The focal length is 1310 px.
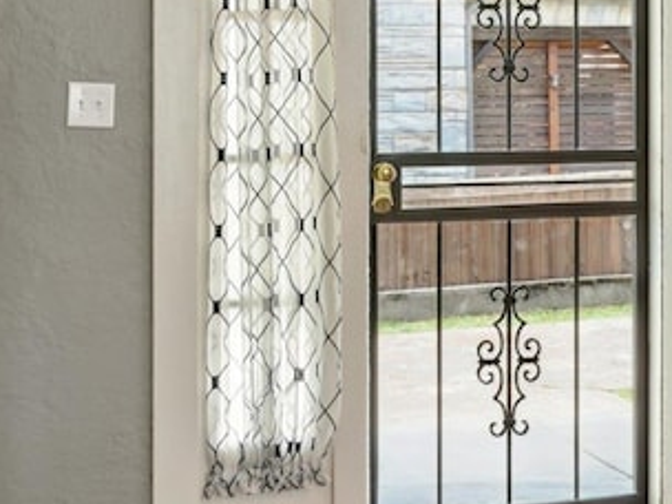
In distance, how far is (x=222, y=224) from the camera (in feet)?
11.2

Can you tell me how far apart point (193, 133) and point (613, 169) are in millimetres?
1312

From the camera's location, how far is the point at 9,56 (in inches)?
130

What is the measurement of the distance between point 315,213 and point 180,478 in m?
0.77

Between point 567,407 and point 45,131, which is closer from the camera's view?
point 45,131

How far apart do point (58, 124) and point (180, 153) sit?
0.31 m

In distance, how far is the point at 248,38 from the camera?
133 inches

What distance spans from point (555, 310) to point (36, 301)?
151 centimetres

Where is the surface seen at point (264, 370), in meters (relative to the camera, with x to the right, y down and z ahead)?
(-0.19, 0.31, 3.45)

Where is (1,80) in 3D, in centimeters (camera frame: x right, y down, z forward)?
(-82, -42, 331)

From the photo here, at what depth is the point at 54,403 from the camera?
3390 mm

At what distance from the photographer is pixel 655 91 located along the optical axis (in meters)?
3.80

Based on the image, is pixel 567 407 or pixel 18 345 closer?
pixel 18 345

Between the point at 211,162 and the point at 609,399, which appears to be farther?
the point at 609,399

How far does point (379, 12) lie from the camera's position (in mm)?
3706

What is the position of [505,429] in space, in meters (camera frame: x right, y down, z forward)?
(0.51, 0.53, 3.91)

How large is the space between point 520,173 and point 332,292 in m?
0.74

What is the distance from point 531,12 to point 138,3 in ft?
3.76

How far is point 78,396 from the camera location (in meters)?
3.40

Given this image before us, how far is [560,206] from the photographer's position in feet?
12.6

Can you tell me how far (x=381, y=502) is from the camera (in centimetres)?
384
